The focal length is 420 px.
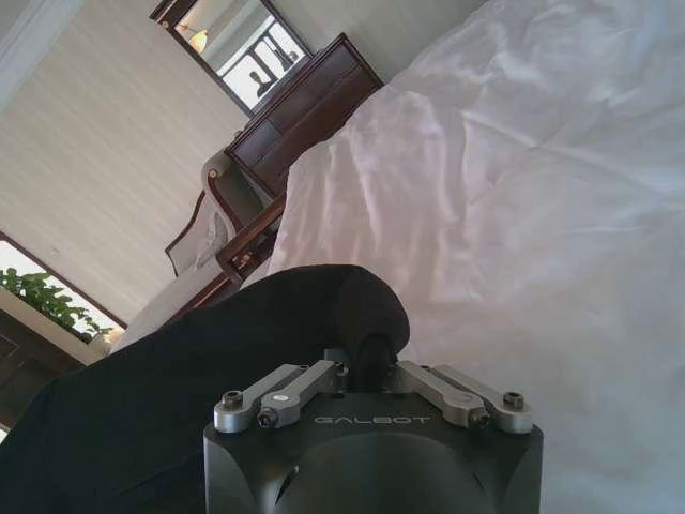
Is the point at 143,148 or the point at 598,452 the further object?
the point at 143,148

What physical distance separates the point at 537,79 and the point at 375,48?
297.3 cm

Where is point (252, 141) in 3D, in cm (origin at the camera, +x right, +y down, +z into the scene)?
(-61.2, -84.9, 300.1)

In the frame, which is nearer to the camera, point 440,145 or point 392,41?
point 440,145

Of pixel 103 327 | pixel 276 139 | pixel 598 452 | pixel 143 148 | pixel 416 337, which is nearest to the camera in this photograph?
pixel 598 452

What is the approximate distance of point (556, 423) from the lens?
23.5 cm

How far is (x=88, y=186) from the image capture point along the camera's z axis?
351.8 cm

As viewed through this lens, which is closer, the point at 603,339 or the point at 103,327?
the point at 603,339

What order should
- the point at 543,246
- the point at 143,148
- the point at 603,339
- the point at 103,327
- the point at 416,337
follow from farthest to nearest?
1. the point at 103,327
2. the point at 143,148
3. the point at 416,337
4. the point at 543,246
5. the point at 603,339

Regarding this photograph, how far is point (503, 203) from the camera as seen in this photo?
0.420 meters

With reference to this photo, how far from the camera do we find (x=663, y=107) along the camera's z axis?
1.165ft

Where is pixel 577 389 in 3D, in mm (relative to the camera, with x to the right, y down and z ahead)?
(138, 74, 239)

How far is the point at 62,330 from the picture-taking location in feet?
14.455

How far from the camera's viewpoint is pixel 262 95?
3.285 m

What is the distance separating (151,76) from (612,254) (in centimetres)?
363.5

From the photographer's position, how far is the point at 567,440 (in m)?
0.225

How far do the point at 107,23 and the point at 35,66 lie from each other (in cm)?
66.1

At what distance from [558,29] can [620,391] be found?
642mm

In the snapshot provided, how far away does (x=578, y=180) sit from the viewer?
1.164ft

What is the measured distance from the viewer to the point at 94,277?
3.849 meters

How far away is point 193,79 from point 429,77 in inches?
106.18

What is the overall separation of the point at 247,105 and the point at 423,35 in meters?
1.453

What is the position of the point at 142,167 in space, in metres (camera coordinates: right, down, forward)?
(-1.625, -0.776, 3.485)
